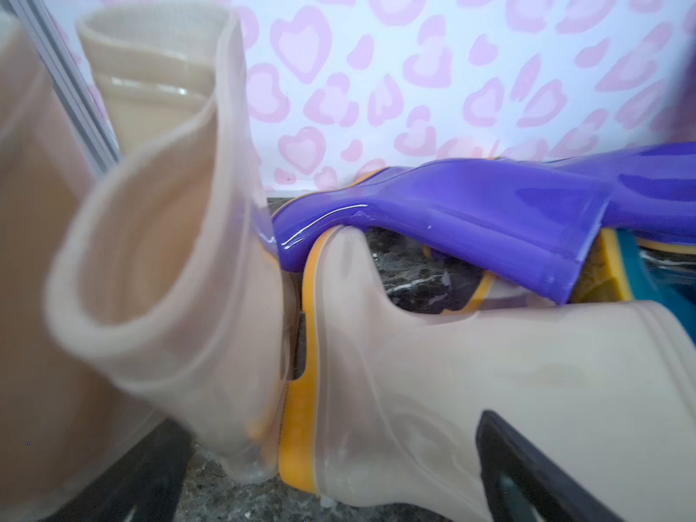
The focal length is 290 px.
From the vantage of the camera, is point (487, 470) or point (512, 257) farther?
point (512, 257)

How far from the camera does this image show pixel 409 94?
40.7 centimetres

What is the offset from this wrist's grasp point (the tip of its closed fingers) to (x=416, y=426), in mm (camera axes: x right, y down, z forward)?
(49, 49, 95)

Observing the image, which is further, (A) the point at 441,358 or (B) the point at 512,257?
(B) the point at 512,257

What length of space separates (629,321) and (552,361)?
67mm

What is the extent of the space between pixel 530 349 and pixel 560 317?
0.039 m

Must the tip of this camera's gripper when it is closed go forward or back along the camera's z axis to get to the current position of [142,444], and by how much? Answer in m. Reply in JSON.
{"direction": "back", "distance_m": 0.021}

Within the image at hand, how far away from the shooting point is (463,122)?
0.444 metres

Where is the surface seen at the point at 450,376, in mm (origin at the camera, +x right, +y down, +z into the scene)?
(68, 72, 201)

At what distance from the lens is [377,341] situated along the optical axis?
0.229 metres

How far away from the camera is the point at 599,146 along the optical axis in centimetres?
49.7

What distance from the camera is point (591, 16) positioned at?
36.7cm

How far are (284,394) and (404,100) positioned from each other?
1.253 ft

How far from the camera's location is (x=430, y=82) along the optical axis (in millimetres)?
400

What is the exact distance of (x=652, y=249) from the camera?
1.120ft

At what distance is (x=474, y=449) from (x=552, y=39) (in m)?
0.455

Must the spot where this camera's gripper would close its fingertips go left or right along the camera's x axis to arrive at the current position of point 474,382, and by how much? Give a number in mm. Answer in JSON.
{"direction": "right", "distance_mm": 89}

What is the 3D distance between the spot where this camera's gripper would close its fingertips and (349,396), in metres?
0.123

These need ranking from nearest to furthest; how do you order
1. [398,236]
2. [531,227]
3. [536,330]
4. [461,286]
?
1. [536,330]
2. [531,227]
3. [461,286]
4. [398,236]

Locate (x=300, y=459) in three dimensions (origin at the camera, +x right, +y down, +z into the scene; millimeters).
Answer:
(-34, 129, 201)

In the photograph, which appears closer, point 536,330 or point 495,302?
point 536,330

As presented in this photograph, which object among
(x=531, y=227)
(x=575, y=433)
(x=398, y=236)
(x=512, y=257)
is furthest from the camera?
(x=398, y=236)

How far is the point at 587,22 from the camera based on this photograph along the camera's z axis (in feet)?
1.220

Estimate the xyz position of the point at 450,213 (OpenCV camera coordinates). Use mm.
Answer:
(108, -47, 316)

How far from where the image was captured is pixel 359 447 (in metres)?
0.198

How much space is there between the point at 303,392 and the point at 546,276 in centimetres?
20.6

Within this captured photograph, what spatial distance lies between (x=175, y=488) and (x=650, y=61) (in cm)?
64.0
